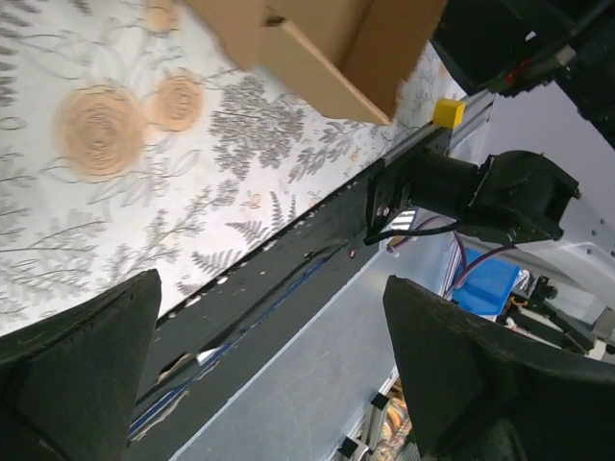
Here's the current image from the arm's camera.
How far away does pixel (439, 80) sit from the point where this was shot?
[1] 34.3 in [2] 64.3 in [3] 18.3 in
3
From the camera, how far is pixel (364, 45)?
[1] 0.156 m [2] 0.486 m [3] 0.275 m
3
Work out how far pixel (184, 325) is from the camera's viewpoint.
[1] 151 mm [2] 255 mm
2
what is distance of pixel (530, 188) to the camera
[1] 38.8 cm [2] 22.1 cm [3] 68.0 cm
1
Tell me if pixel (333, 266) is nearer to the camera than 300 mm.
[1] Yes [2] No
2
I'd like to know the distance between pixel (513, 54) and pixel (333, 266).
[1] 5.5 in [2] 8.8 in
2
